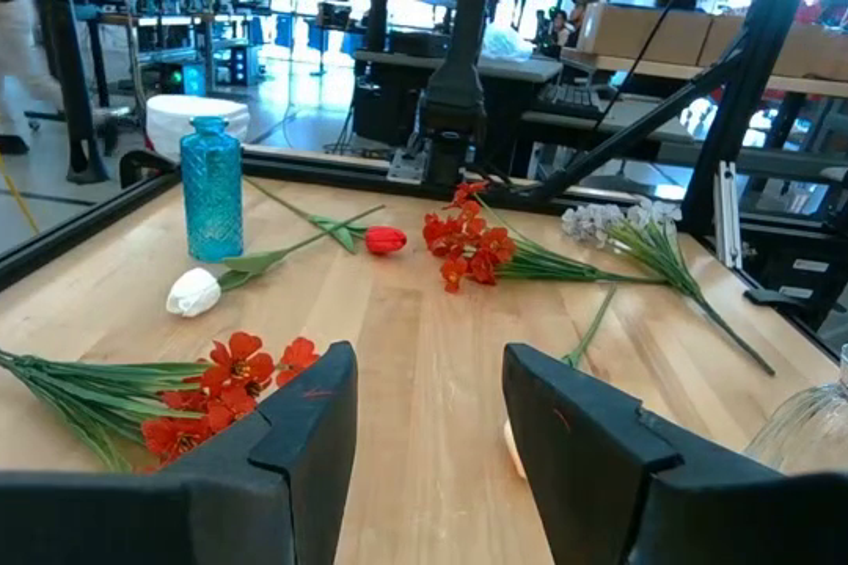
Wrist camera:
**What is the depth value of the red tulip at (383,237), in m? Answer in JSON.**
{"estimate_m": 0.559}

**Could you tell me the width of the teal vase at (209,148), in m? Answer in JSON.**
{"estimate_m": 0.053}

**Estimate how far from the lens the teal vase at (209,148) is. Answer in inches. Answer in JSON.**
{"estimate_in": 18.4}

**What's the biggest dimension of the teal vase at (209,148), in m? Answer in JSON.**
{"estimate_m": 0.138}

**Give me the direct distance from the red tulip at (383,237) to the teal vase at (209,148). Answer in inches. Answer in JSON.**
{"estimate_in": 7.8}

